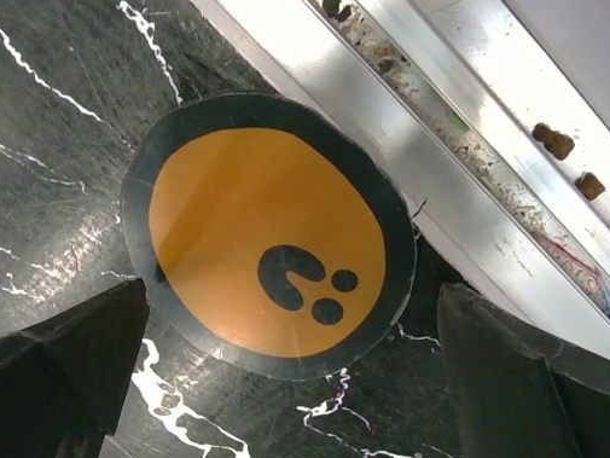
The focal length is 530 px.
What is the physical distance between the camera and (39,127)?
143mm

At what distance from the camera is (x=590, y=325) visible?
16.6 cm

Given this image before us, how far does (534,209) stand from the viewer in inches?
6.37

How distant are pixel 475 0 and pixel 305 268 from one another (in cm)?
9.7

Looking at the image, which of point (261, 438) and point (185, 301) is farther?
point (261, 438)

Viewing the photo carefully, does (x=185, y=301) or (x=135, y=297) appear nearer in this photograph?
(x=135, y=297)

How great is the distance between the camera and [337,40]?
5.45 inches

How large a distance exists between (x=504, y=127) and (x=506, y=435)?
3.43 inches

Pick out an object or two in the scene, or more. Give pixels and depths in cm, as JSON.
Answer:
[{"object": "aluminium rail", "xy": [431, 91], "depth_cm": 15.0}]

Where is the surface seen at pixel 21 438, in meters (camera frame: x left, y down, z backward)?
(0.046, 0.034, -0.085)

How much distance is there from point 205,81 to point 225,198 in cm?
3.2

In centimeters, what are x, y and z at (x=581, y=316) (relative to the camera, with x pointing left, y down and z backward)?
(-8.8, 2.8, -16.5)

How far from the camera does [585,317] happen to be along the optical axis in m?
0.17

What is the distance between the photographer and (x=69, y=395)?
10.2 cm

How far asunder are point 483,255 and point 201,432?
0.12 m

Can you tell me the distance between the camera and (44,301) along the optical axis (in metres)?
0.17

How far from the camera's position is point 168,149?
0.461 ft
